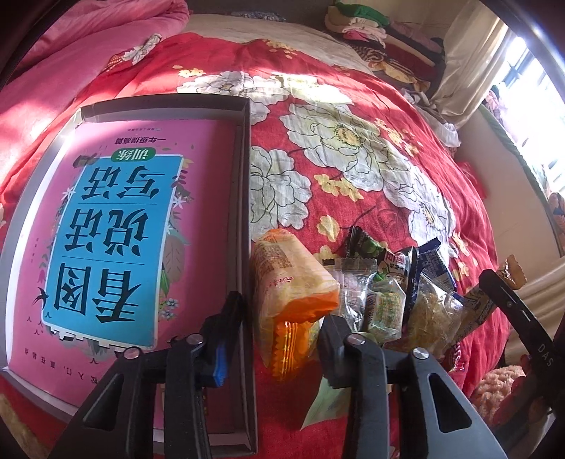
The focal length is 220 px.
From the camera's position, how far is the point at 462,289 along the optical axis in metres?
0.188

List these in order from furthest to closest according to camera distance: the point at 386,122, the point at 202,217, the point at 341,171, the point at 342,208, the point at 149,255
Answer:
1. the point at 386,122
2. the point at 341,171
3. the point at 342,208
4. the point at 202,217
5. the point at 149,255

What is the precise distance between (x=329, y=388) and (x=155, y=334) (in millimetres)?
116

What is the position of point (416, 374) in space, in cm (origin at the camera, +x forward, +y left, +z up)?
(5.3, -4.7, -4.5)

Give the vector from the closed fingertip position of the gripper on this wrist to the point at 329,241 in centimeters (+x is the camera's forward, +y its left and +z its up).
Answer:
(4.2, -4.2, 3.5)

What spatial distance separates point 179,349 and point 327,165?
208mm

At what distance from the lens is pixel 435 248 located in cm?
16.6

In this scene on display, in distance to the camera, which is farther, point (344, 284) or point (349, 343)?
point (344, 284)

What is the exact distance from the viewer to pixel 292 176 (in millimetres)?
196

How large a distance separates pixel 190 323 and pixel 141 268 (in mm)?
52

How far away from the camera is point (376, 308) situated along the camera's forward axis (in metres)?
0.125

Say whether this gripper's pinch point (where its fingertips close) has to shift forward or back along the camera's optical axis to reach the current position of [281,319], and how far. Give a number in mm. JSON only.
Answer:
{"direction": "back", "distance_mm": 43}

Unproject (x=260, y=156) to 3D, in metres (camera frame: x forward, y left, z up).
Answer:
(0.205, 0.018, 0.085)

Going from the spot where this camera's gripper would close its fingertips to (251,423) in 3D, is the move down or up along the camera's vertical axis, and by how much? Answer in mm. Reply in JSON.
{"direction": "down", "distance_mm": 62}

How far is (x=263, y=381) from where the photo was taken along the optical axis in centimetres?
12.2

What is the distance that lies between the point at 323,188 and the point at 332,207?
0.89 inches

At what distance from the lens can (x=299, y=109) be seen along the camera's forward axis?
0.838 feet

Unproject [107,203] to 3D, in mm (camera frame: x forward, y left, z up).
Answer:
(140, 144, 33)

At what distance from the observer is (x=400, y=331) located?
0.393 ft

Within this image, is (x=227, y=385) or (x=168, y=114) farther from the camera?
(x=168, y=114)

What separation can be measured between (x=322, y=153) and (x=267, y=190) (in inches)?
3.45

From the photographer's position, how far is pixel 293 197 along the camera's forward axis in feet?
0.609

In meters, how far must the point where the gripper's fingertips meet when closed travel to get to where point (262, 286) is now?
0.031

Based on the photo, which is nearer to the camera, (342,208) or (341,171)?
(342,208)

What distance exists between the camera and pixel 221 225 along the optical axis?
0.159m

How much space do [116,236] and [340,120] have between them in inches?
11.89

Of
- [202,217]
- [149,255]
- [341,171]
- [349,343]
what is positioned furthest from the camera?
[341,171]
